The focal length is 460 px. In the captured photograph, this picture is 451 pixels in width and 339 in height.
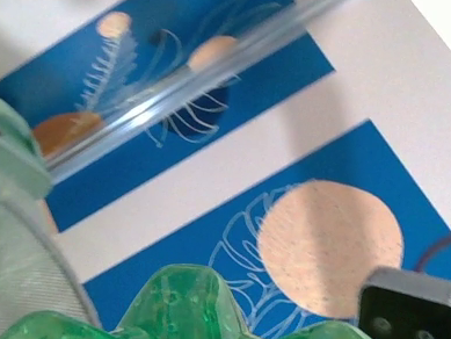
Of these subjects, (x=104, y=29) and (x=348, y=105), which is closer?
(x=104, y=29)

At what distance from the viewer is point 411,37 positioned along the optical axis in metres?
0.882

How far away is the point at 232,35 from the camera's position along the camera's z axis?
2.845 feet

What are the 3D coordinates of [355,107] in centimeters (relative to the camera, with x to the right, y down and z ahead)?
(23.3, -11.1, 86.3)

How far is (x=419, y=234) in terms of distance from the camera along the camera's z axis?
79.1 cm

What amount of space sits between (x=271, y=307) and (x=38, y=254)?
479mm

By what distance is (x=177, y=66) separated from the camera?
2.812 feet

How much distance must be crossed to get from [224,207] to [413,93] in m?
0.393

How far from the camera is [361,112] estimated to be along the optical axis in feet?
2.819

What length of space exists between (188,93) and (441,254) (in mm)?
527

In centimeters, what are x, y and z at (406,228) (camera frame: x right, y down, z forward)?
(30.3, 10.0, 79.7)

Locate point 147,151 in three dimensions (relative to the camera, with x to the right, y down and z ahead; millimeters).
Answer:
(-153, -35, 889)

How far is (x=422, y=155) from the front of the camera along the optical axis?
827 mm

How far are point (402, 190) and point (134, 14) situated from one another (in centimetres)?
53.2

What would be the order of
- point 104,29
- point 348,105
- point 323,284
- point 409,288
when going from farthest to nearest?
point 348,105, point 323,284, point 104,29, point 409,288

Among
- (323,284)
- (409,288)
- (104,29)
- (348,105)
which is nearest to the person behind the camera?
(409,288)

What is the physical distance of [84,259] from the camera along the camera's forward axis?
0.847 m

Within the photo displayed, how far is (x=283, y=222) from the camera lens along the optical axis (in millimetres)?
822

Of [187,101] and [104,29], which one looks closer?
[104,29]

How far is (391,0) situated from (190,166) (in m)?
0.488

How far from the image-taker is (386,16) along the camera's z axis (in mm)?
897

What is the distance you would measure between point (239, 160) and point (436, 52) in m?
0.401

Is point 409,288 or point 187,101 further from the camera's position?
point 187,101
